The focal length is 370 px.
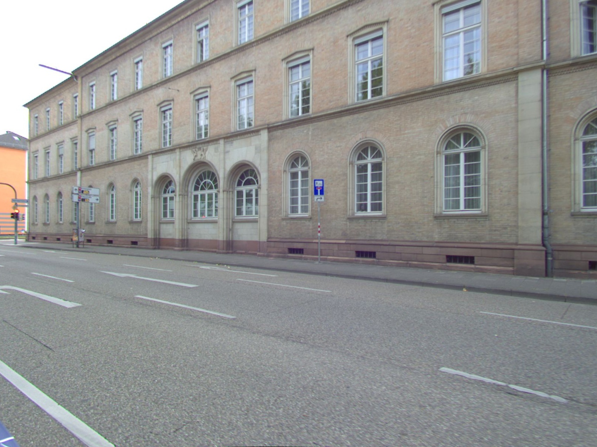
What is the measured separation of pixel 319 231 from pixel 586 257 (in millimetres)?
8052

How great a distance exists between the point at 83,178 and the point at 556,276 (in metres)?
30.0

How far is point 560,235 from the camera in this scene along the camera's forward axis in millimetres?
11101

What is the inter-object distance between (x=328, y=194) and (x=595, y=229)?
8.14 meters

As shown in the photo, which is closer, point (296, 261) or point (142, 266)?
point (142, 266)

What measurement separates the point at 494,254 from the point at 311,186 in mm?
7034

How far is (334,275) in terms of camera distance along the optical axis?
11818 millimetres

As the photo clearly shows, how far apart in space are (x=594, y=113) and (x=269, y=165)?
11265 mm

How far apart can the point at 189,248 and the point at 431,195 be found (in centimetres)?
1349

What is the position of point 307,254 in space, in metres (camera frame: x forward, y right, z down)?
(15.58, 0.36, 1.28)

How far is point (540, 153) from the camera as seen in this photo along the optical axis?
11.1 m

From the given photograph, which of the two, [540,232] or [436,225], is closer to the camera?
[540,232]

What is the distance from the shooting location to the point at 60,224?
31.6 meters

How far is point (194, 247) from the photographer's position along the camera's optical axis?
20.6 m

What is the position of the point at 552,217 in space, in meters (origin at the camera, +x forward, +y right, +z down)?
(11.21, 7.24, -0.17)

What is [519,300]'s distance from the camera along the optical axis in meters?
8.34

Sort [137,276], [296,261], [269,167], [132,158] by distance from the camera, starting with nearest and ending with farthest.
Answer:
[137,276]
[296,261]
[269,167]
[132,158]

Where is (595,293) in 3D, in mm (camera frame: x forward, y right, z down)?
(8750, 6544, 1507)

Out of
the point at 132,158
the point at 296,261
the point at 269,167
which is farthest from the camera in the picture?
the point at 132,158

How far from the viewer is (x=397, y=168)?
13.5 metres

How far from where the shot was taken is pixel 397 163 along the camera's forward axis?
13.5 metres

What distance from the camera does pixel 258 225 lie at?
17.9m

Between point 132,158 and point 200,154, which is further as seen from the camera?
point 132,158
